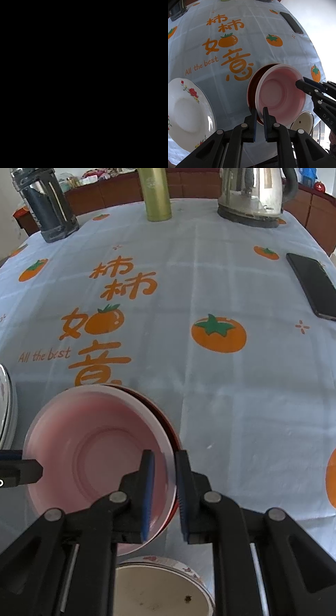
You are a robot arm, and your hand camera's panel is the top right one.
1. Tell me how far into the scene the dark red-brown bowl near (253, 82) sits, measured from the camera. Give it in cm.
Approximately 13.8 centimeters.
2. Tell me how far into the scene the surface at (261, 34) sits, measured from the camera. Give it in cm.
Approximately 22.2 centimeters.
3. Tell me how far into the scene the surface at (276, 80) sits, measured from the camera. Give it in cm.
Approximately 17.3 centimeters.
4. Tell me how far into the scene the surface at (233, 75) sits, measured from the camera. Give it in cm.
Approximately 18.6 centimeters.
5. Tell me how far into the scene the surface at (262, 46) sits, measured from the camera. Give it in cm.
Approximately 21.4 centimeters.
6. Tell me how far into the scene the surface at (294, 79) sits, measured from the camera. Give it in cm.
Approximately 14.8 centimeters.
